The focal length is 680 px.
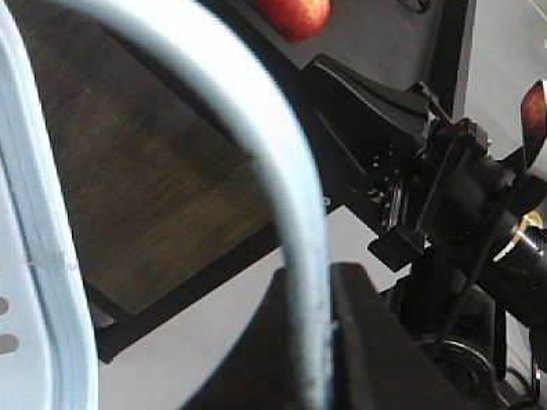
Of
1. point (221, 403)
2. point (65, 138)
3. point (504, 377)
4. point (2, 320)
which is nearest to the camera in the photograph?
point (221, 403)

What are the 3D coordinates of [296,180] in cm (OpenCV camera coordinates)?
(0.3, -0.3, 9.1)

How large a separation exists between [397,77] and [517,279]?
2.474 ft

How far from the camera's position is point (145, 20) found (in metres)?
0.09

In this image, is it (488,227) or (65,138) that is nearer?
(488,227)

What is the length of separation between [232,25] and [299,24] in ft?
0.36

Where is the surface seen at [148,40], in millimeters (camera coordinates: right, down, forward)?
(-16, -21, 85)

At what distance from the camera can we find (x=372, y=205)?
16.37 inches

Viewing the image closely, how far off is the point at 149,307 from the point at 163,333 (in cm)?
33.4

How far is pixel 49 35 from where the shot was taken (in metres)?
0.87

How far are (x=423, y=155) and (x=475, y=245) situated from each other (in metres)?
0.06

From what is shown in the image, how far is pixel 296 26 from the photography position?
0.84 m

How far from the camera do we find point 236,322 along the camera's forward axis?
1.65 m

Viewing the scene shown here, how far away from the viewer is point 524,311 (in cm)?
38.0

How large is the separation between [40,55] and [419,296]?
64.6 centimetres

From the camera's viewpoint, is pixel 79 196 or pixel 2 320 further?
pixel 79 196

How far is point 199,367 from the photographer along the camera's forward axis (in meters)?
1.52

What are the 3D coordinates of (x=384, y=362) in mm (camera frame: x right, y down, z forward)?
(14, 19, 87)

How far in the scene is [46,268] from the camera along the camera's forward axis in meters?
0.28

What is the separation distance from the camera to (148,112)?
0.91 meters

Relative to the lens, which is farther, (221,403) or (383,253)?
(383,253)

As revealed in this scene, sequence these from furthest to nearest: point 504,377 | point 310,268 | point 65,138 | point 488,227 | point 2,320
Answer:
point 65,138 → point 504,377 → point 488,227 → point 2,320 → point 310,268

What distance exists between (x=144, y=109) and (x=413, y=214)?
0.60 m
